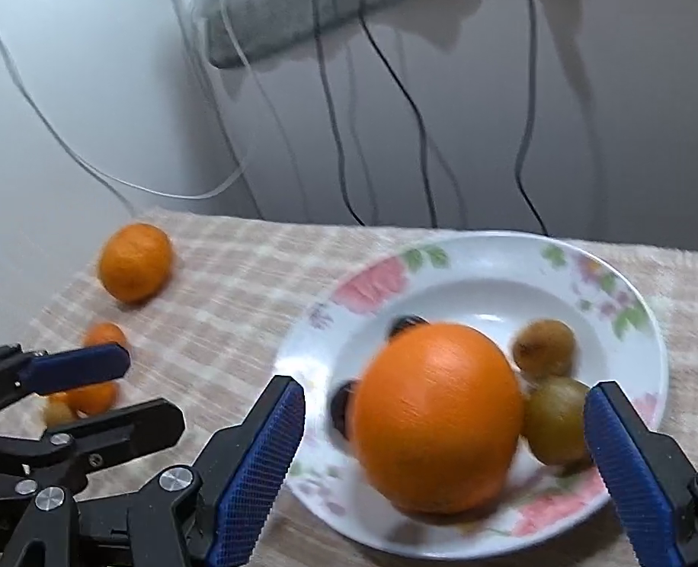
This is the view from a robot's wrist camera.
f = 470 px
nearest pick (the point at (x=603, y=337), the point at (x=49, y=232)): the point at (x=603, y=337)
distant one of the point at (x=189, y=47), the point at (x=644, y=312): the point at (x=189, y=47)
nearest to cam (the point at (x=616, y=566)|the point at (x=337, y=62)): the point at (x=616, y=566)
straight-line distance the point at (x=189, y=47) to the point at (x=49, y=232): 0.31 m
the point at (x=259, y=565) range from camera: 0.18 m
